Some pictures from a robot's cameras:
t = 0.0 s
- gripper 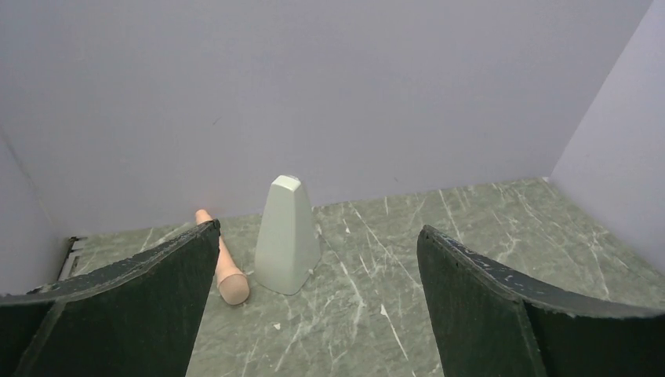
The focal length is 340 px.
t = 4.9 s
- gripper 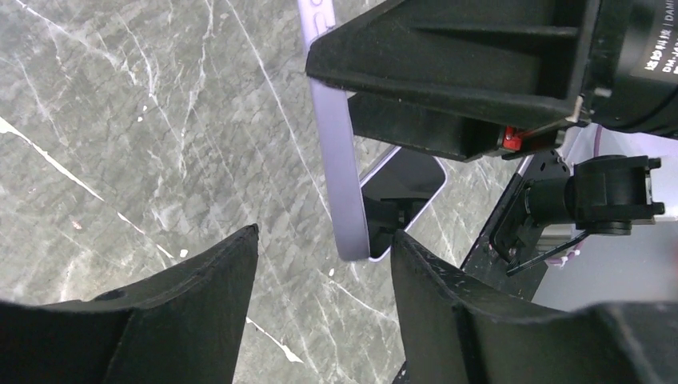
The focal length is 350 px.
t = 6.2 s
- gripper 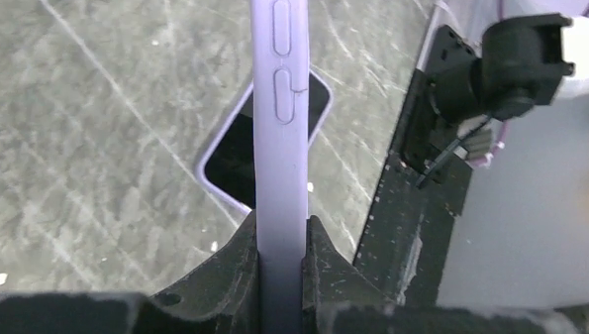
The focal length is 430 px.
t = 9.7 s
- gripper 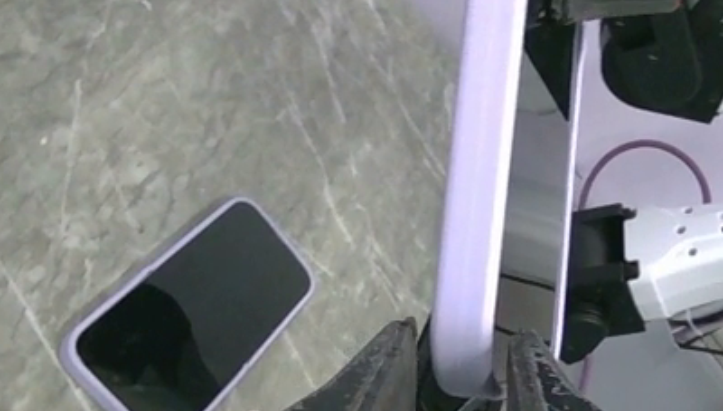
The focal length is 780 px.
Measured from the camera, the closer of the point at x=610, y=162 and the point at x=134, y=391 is the point at x=134, y=391.
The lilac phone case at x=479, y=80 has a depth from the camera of 144 mm.
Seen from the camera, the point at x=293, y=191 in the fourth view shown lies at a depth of 538 mm.
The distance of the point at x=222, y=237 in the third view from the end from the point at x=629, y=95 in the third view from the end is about 295 mm.
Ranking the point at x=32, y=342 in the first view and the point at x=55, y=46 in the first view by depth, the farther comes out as the point at x=55, y=46 in the first view.
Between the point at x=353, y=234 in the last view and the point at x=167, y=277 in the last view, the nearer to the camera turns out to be the point at x=167, y=277 in the last view.
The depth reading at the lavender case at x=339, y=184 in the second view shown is 126 mm.
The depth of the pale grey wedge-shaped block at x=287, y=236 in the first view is 527 mm.
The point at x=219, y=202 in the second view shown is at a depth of 317 mm.
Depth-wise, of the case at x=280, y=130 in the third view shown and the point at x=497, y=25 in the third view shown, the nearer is the case at x=280, y=130 in the third view shown.
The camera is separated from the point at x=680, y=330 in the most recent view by 831 mm.
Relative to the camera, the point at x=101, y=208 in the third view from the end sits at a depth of 277 mm.
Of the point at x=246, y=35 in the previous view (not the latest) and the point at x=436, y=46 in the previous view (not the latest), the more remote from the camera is the point at x=436, y=46 in the previous view (not the latest).
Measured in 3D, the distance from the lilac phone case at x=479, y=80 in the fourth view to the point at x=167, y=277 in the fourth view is 322 mm.
